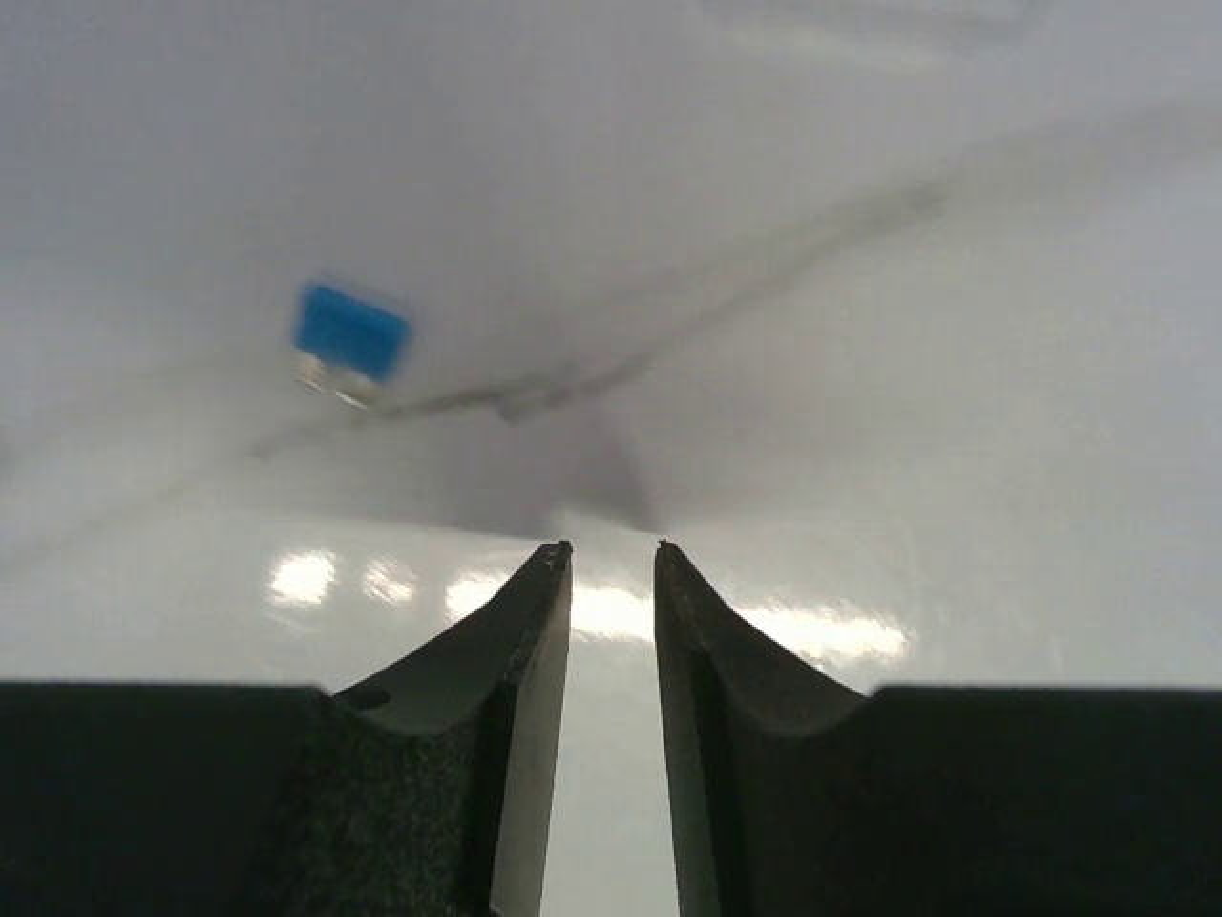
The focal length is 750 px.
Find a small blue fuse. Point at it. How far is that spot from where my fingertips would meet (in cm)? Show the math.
Where the fingertips would meet: at (580, 551), depth ~ 15.0 cm
Small blue fuse: at (350, 342), depth ~ 14.2 cm
Ahead = object depth - fingertip depth = 14.2 - 15.0 = -0.8 cm
Right of the fingertips ~ -4.4 cm
Down from the fingertips ~ -4.1 cm
Straight-line distance = sqrt(ahead**2 + right**2 + down**2) = sqrt((-0.8)**2 + (-4.4)**2 + (-4.1)**2) = 6.1 cm
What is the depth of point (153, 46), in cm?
12.2
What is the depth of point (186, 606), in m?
0.16
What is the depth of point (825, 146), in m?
0.14
